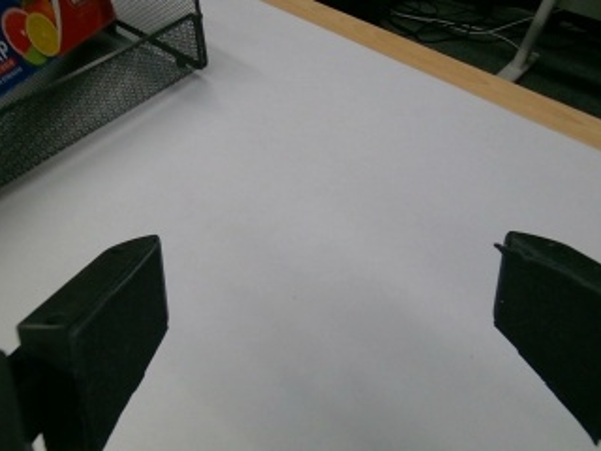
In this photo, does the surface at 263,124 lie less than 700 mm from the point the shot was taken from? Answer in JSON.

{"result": true}

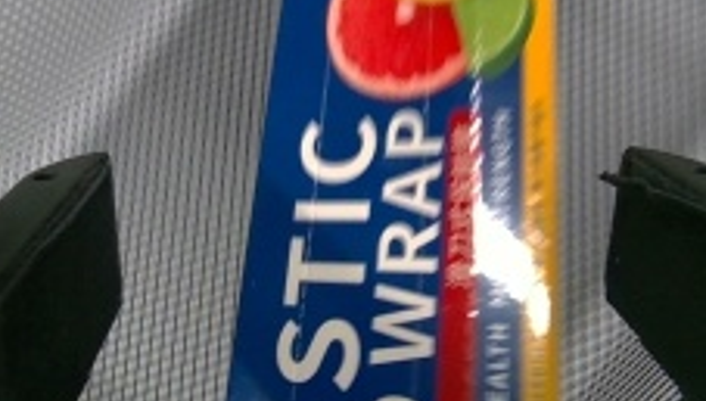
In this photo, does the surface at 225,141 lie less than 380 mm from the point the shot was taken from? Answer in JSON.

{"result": true}

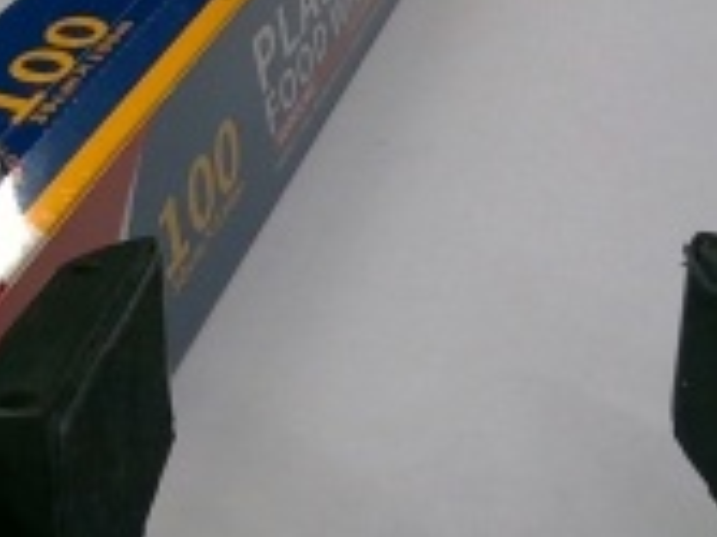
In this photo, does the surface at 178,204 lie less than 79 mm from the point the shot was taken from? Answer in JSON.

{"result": false}

